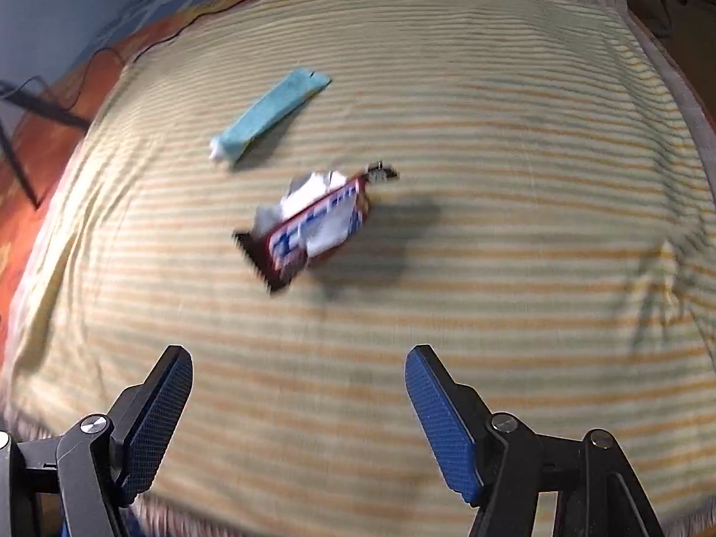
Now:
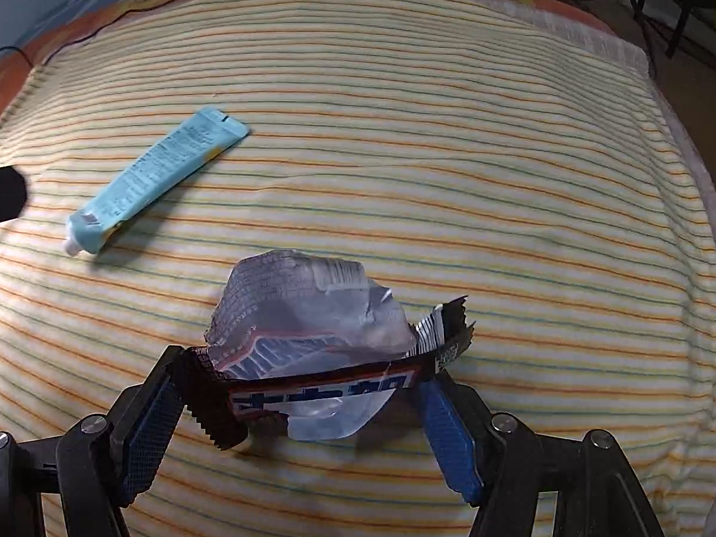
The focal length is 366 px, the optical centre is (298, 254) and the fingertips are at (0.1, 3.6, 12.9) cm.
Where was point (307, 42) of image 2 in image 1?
[355, 22]
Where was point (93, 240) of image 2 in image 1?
[236, 148]
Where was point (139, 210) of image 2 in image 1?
[265, 129]
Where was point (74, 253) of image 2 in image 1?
[219, 162]
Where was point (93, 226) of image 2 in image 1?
[235, 139]
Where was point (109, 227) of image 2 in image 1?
[247, 140]
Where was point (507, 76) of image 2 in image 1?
[501, 26]
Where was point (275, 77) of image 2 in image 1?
[338, 47]
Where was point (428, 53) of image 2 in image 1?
[442, 19]
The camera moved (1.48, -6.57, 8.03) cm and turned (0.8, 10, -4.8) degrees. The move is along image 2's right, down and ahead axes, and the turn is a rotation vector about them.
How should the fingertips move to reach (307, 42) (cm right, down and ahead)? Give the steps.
In image 1: (355, 22)
Lens distortion: too large to triangulate
Depth ≈ 21.3 cm
Right of the camera ≈ 0.6 cm
Down from the camera ≈ -14.0 cm
Offset = (right, down, depth) − fingertips = (0.6, -14.0, 21.3) − (0.1, 3.6, 12.9) = (0.5, -17.6, 8.4) cm
Between the fingers? no
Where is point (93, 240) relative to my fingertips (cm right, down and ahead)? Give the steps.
In image 1: (236, 148)
Lens distortion: large, but it mostly cancels out here
Without the rotation = (236, 148) rotated by (-0.8, -10, 4.8) degrees = (178, 141)
Parallax in y = 141 − 240 = -99 px
Pixels from centre = 141 − 254 = -113 px
Depth = (focal length × move down − pixels from centre × move ahead) / parallax = (366 × (-6.57) − (-113) × 8.03) / (-99) = (-2404.62 − (-907.39)) / (-99) = -1497.23 / (-99) = 15.1 cm
Right of the camera ≈ -9.6 cm
Down from the camera ≈ -0.7 cm
Offset = (right, down, depth) − fingertips = (-9.6, -0.7, 15.1) − (0.1, 3.6, 12.9) = (-9.7, -4.3, 2.2) cm
Between the fingers? no
